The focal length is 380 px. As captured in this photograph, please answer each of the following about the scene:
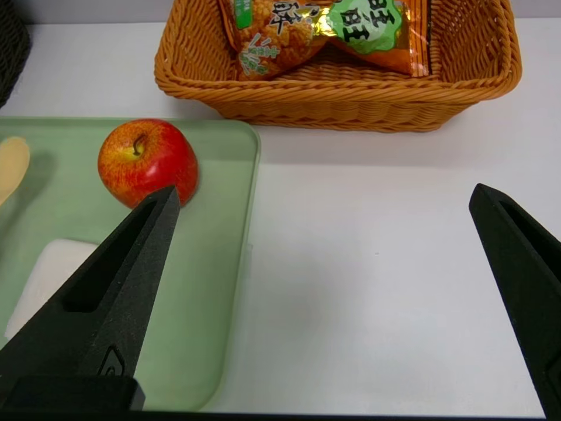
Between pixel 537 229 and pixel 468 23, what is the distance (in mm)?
337

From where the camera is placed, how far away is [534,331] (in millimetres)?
79

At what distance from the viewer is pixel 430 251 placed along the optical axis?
312 millimetres

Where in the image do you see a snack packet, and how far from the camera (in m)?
(322, 29), 0.338 m

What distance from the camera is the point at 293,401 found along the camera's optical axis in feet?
0.899

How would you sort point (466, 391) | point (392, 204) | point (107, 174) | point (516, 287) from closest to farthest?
1. point (516, 287)
2. point (466, 391)
3. point (107, 174)
4. point (392, 204)

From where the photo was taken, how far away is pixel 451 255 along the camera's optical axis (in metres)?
0.308

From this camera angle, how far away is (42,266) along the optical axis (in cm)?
31.5

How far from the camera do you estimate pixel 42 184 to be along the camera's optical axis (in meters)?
0.386

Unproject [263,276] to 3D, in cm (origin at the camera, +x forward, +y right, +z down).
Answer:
(31.8, -1.4, 5.6)

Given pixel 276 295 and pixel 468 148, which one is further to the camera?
pixel 468 148

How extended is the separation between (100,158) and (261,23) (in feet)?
0.613

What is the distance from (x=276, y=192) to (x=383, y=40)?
172 millimetres

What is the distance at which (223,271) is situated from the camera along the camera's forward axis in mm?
324

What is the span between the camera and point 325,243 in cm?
32.5

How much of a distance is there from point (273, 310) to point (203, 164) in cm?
15.8

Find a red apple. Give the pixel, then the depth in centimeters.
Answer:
(147, 161), 29.7 centimeters

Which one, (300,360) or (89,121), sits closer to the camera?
(300,360)

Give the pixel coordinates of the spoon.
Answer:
(2, 176)

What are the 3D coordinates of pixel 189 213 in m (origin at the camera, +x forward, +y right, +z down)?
(0.352, -0.084, 0.002)
